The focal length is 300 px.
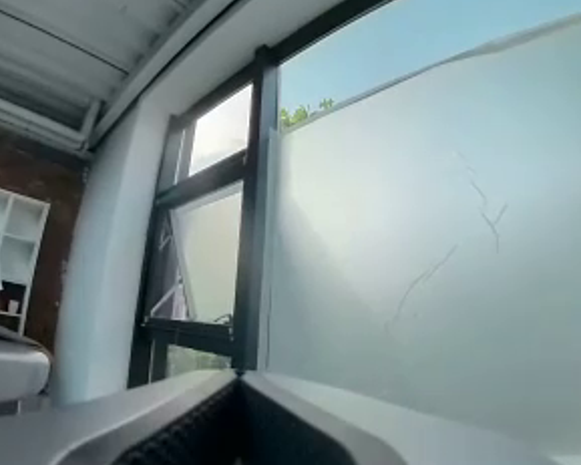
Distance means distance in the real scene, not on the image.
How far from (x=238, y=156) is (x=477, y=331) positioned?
3.885 ft

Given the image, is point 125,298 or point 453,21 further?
point 125,298

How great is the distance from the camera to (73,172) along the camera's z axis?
7.701ft

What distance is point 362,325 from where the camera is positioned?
93.2cm

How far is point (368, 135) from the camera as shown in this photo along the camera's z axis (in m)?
1.08

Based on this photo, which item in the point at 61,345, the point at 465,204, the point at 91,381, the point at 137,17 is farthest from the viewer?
the point at 61,345

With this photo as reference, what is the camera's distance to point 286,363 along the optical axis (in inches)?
41.87

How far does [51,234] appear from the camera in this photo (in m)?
2.11

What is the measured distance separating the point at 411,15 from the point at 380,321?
3.891 feet

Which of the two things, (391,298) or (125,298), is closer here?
(391,298)

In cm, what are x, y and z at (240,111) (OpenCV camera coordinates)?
(-27.9, -69.8, 165.9)

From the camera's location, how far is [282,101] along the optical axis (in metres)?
1.45

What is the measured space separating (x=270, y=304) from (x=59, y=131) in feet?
7.26

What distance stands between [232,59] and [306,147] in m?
0.82

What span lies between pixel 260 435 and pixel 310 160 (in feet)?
3.95

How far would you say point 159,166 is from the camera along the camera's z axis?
1.93 m

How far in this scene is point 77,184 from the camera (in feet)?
7.78

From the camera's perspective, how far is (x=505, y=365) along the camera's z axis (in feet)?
2.19

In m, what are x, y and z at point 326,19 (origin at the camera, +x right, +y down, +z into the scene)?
(0.205, -1.047, 1.326)

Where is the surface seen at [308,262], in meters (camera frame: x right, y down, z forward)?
(0.067, 0.111, 1.117)

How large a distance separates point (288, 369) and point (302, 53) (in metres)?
1.48

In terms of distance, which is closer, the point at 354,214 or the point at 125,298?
the point at 354,214

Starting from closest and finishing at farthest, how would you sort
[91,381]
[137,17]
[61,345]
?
[91,381] → [137,17] → [61,345]
